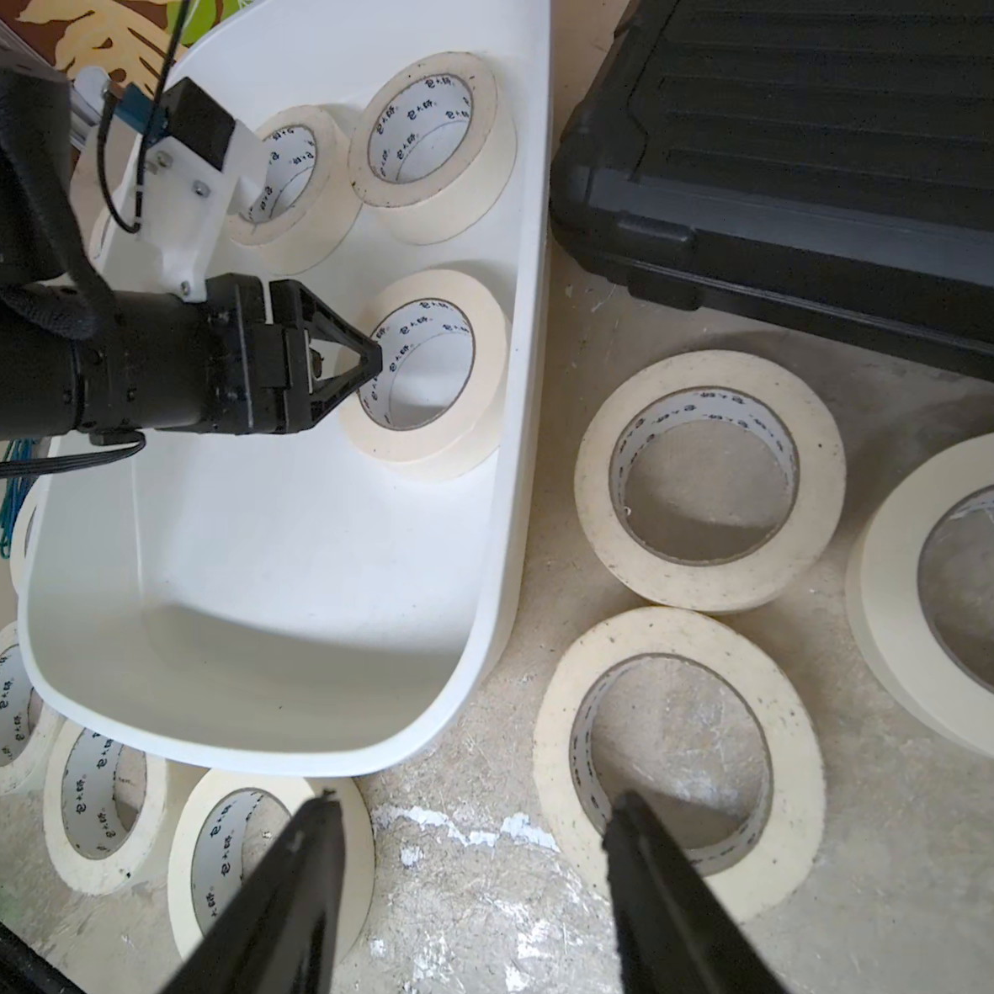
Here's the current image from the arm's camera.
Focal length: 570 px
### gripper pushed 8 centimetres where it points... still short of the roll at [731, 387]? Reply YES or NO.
YES

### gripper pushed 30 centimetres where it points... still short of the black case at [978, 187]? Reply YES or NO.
NO

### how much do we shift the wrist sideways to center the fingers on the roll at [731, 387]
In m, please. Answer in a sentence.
Measured left/right from the fingertips, the roll at [731, 387] sits 0.121 metres right.

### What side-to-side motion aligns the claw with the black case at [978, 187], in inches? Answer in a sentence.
The lateral shift required before the jaws line up with the black case at [978, 187] is 7.2 inches right.

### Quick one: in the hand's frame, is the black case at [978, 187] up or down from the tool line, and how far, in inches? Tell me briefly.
Go 3.6 inches up.

